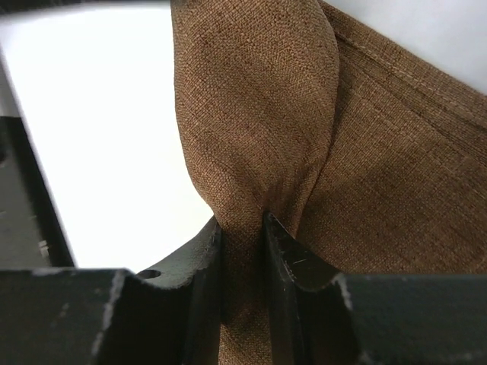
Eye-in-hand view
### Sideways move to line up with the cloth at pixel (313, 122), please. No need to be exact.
right by 3 centimetres

